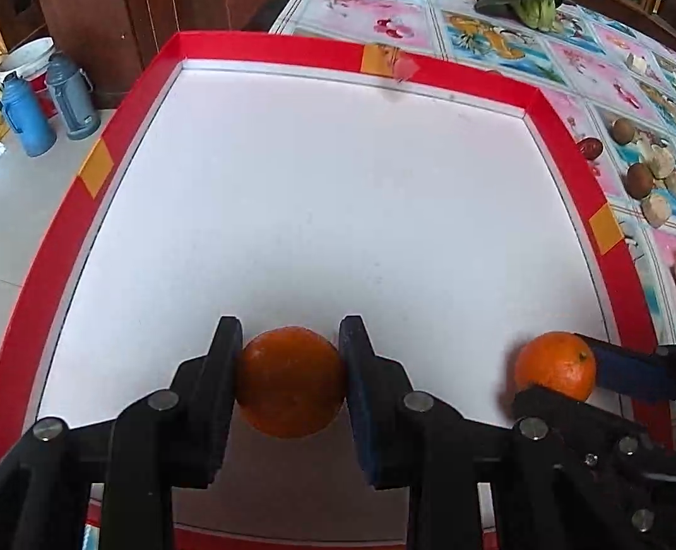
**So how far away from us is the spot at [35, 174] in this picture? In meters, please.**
Around 1.110 m.

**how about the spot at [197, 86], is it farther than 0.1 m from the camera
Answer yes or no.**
Yes.

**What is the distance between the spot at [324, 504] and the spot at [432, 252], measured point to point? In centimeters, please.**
Around 11.3 cm.

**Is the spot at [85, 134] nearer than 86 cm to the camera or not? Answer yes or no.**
No.

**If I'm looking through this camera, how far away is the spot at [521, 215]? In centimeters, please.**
Around 19.6 cm.

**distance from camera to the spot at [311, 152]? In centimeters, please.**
Around 19.4 cm.

